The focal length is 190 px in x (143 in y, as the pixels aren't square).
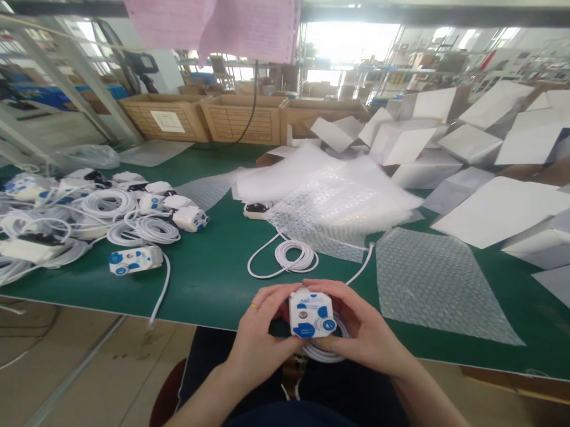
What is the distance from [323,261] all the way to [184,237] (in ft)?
1.01

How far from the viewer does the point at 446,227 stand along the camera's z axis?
1.328 feet

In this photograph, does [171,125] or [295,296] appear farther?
[171,125]

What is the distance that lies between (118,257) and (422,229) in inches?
24.57

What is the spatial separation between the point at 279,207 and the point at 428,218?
398mm

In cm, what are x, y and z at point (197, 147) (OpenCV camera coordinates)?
(-40.5, -40.6, 90.1)

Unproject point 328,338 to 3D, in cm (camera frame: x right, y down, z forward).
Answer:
(5.2, 19.7, 21.6)

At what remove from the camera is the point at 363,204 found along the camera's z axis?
0.35m

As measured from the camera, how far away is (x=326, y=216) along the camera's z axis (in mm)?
358

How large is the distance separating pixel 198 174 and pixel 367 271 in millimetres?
1081

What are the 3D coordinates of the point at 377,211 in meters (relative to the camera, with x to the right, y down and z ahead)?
(0.177, -0.006, 0.354)

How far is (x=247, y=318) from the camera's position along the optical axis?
0.24 metres

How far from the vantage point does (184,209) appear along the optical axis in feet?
1.35

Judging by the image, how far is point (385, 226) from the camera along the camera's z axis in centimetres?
38.6

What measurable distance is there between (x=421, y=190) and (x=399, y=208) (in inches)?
13.44

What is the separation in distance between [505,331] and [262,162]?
708 millimetres

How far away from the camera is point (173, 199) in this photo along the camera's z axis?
438 millimetres

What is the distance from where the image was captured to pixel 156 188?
0.47m

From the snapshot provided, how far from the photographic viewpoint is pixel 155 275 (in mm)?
355
